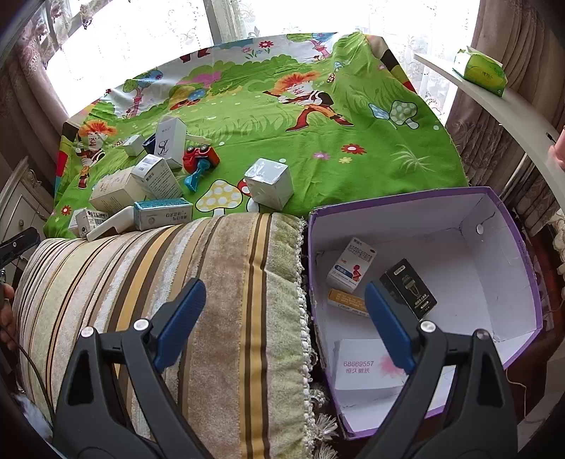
### Based on this photo, what's the distance between the surface at x=208, y=86 and the surface at x=424, y=193? Roughly is fine.
60 centimeters.

### Next, the distance between the surface at x=228, y=239 and the surface at x=127, y=99. Roughly is fine.
71 centimeters.

### If I'm looking through this camera, how far away is the surface at x=127, y=99? Roughly is fine.
49 centimeters.

### From this vantage point, how far off is the surface at x=250, y=334? Roughly is fine.
11 centimeters.

### If I'm looking through this camera, how far away is the surface at x=424, y=193? Roughly is fine.
23 centimeters.

### Okay, the surface at x=228, y=239 versus the surface at x=263, y=92: which one's closer to the camera?
The surface at x=228, y=239.

### Camera distance of the surface at x=272, y=132? Roughly is fine.
35 centimeters.

